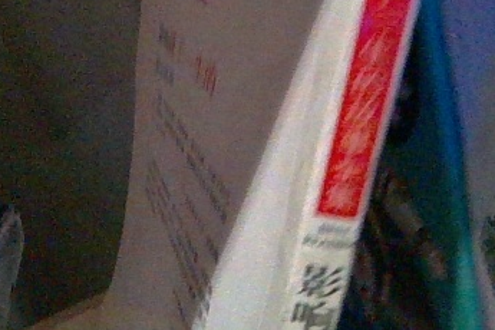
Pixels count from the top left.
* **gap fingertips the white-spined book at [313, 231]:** 0.029 m
